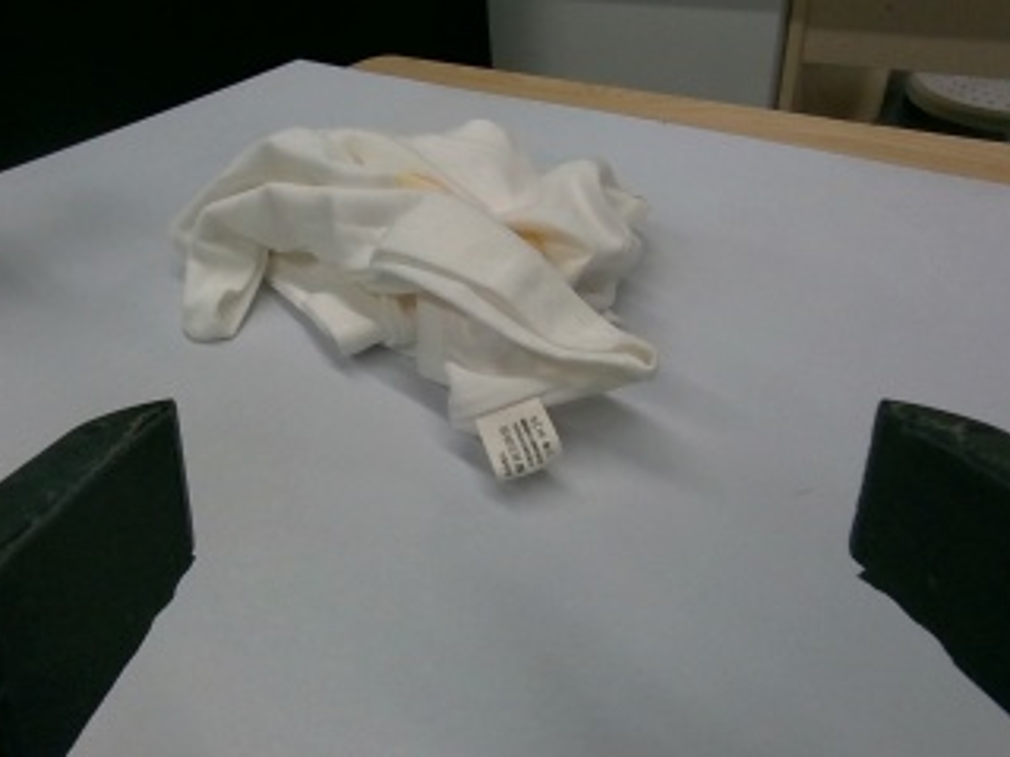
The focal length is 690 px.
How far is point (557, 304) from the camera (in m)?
0.218
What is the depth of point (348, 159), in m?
0.281
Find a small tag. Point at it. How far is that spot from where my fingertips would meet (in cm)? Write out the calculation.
Where the fingertips would meet: pixel (510, 418), depth: about 11.2 cm
Small tag: pixel (519, 436), depth: about 20.6 cm
Forward = object depth - fingertip depth = 20.6 - 11.2 = 9.4 cm
Right of the fingertips: about 1.0 cm
Down from the fingertips: about 1.1 cm
Distance = sqrt(forward^2 + right^2 + down^2) = sqrt(9.4^2 + 1.0^2 + 1.1^2) = 9.5 cm
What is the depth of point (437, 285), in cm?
21.8
